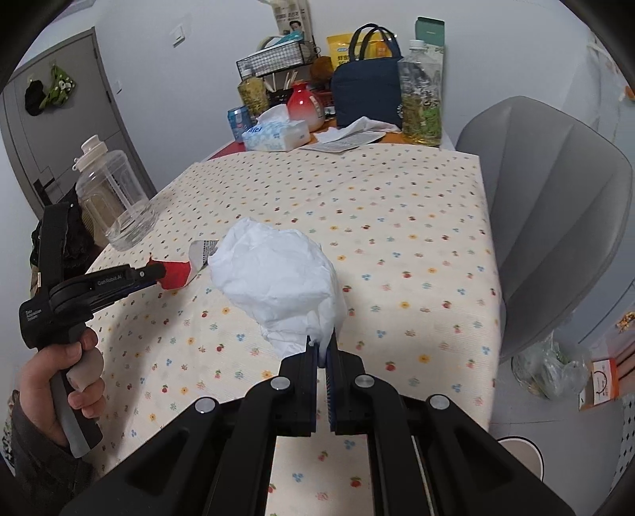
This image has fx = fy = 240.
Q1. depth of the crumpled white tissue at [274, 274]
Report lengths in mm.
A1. Looks like 114 mm.

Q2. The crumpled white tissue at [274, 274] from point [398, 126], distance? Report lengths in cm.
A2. That's roughly 53.3 cm.

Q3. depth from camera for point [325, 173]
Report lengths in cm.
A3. 37.4 cm.

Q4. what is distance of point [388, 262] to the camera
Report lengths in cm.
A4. Roughly 22.8 cm from the viewpoint.

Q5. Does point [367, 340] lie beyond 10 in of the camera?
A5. No

